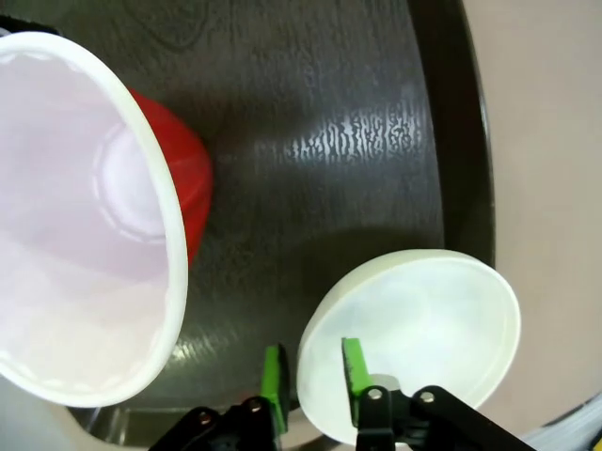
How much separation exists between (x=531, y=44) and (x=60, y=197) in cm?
26.6

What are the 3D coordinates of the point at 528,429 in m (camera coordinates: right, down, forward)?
(0.230, 0.202, 0.247)

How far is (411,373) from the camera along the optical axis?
0.18m

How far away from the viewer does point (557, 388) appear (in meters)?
0.23

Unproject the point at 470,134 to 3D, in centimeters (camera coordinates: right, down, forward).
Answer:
(8.1, -4.6, 14.4)

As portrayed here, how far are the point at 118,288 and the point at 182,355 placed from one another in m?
0.09

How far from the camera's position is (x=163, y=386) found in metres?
0.20

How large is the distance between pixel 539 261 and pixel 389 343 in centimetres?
11.9

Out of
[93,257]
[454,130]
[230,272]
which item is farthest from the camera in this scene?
[230,272]

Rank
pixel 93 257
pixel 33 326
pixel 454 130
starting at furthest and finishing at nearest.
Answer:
pixel 454 130
pixel 93 257
pixel 33 326

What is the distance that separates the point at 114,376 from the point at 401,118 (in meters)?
0.16

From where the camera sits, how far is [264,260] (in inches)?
6.93

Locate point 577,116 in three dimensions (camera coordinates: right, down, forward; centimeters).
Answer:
(18.1, -7.5, 16.2)

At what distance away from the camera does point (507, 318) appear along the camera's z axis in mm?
141

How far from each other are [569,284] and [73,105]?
314mm

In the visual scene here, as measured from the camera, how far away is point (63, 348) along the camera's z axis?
86 mm

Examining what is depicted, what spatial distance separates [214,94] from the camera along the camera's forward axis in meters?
0.15

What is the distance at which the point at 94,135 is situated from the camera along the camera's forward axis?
0.14 m

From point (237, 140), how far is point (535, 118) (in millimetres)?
173

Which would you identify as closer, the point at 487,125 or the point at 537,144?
the point at 487,125

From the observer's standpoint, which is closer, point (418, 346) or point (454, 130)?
point (454, 130)

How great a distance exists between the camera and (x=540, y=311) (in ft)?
0.66

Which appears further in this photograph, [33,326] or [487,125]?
[487,125]
